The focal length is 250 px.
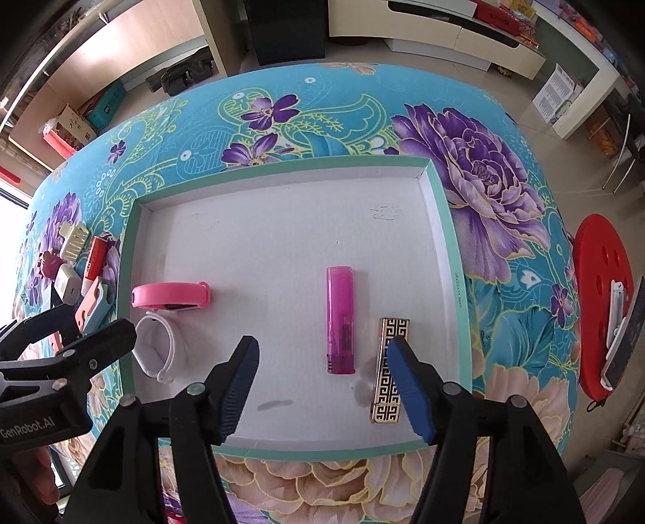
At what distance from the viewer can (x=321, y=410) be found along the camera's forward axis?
17.3 cm

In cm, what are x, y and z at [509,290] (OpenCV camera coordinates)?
(17.4, 1.2, 18.1)

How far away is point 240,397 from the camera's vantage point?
0.279ft

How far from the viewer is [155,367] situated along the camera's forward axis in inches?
6.32

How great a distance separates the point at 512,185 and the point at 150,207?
395 millimetres

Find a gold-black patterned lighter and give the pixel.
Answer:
(384, 373)

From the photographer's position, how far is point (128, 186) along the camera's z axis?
22.6 centimetres

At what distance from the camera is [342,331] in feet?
0.57

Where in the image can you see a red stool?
[600,306]

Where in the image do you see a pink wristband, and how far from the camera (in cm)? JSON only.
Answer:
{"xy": [171, 296], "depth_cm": 15.3}

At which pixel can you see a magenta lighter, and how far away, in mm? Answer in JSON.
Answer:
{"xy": [341, 320], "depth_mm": 176}

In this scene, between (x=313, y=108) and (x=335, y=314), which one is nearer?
(x=335, y=314)

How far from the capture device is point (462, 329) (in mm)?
159

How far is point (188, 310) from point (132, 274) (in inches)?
3.00

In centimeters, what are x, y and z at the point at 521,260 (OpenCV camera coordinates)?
(19.6, -1.6, 18.4)

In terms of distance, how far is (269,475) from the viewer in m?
0.16

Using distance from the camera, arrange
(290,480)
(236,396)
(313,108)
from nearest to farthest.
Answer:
1. (236,396)
2. (290,480)
3. (313,108)

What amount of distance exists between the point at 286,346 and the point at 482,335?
16.4cm

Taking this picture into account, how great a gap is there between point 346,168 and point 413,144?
3.29 inches

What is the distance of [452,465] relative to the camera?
4.2 centimetres

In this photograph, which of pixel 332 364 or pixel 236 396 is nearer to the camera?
pixel 236 396

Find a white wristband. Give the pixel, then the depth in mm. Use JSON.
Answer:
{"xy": [160, 350], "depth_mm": 188}
